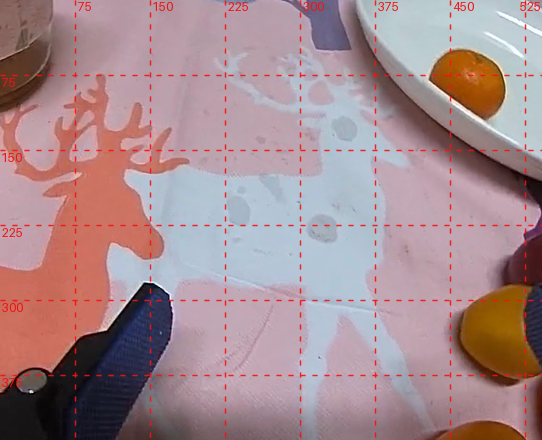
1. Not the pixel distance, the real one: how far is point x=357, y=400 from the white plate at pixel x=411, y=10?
29.5 cm
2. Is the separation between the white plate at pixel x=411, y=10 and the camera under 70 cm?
Yes
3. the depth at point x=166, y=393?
13.7 cm
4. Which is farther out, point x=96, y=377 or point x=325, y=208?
Point x=325, y=208
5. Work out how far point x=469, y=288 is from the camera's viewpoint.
18.0 cm
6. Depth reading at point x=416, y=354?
15.8 cm
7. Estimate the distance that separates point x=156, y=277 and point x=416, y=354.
10.1 cm
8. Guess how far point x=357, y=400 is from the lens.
14.5 cm
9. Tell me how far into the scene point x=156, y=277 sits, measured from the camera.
16.2 cm
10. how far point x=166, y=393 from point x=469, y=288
13.1 cm
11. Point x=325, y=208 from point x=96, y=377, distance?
13.3 cm
